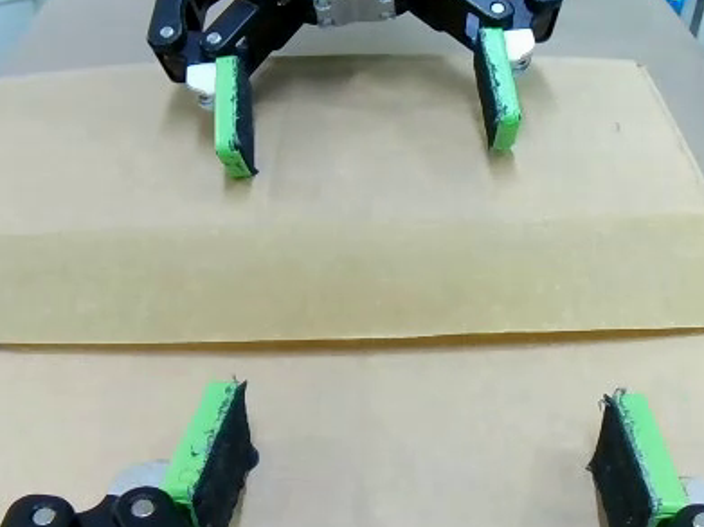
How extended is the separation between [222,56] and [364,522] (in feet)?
0.523

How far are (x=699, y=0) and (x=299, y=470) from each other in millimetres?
2218

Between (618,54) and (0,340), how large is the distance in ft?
1.510

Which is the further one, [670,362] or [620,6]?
[620,6]

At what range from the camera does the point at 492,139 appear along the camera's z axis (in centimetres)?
21.4

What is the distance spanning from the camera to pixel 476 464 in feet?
0.470

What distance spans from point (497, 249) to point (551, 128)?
67mm

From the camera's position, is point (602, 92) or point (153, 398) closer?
point (153, 398)

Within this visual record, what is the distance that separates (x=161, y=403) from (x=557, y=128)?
0.555ft

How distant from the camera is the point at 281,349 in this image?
168 mm

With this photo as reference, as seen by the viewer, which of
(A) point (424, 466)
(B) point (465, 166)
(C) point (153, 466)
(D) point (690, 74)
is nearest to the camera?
(C) point (153, 466)

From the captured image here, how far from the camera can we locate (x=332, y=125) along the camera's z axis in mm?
239

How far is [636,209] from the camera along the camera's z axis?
0.202 meters

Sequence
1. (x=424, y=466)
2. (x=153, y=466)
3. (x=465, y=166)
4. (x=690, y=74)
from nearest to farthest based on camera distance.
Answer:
(x=153, y=466)
(x=424, y=466)
(x=465, y=166)
(x=690, y=74)

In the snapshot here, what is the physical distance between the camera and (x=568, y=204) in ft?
0.676

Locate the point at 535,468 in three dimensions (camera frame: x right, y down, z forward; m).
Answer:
(0.042, 0.048, 0.141)

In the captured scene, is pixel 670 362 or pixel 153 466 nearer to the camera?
pixel 153 466

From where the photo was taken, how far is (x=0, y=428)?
0.502 feet

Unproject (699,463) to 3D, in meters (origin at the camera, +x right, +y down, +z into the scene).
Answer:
(0.083, 0.049, 0.137)

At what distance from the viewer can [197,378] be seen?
164mm

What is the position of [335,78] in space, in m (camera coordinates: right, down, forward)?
(-0.007, -0.076, 0.262)

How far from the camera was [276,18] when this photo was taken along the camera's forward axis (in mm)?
233

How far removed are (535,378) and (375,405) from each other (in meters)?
0.041
